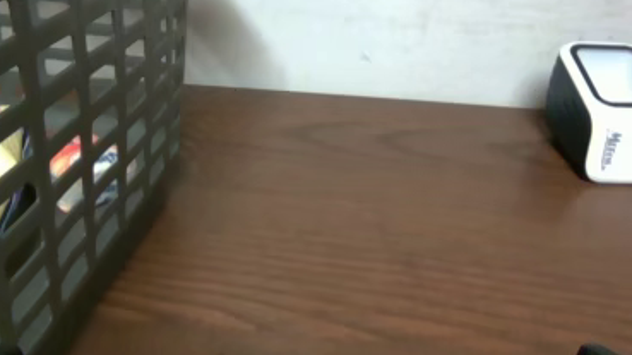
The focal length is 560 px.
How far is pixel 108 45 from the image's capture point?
275mm

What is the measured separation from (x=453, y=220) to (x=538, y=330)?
0.368ft

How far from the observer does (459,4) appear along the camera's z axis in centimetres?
55.5

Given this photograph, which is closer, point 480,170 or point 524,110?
point 480,170

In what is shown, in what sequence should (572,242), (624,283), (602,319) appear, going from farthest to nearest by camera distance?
1. (572,242)
2. (624,283)
3. (602,319)

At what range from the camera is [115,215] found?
1.138 ft

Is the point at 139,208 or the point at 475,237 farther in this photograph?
the point at 475,237

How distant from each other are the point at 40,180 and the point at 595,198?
41.9 centimetres

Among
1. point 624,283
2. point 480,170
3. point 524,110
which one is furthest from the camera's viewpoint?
point 524,110

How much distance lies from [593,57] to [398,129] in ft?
0.60

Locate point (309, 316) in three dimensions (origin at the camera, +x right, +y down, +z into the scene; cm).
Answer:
(-0.5, 8.4, 33.5)

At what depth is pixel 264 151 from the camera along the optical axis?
50.3 cm

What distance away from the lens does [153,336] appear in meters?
0.31

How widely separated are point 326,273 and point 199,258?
86mm

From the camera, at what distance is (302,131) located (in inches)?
21.27

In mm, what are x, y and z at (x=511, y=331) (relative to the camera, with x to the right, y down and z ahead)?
(116, 92, 335)

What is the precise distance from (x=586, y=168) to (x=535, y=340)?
0.21 meters

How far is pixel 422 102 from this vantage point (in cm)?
61.6

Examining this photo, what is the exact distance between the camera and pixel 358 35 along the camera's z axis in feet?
1.89

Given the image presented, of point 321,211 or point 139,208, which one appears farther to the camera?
point 321,211

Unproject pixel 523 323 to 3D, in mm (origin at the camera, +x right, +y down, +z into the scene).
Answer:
(125, 88, 341)

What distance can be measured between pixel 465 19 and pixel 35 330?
47.4cm

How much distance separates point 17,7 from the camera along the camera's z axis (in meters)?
0.19
